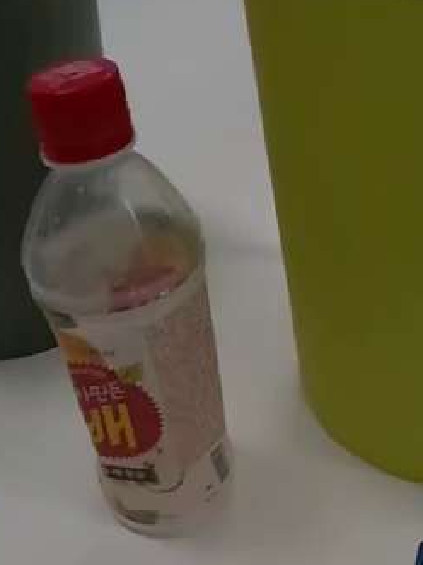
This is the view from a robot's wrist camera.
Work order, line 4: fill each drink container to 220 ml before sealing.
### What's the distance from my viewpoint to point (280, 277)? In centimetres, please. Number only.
46.7

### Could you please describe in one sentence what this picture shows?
A clear bottle with a red cap and a printed label stands on a white surface, between a dark grey object and a large yellow-green one.

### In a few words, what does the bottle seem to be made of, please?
Clear plastic

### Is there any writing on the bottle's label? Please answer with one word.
Yes

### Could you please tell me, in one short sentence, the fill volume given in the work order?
The fill volume given is 220 ml.

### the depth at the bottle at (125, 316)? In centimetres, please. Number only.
23.2

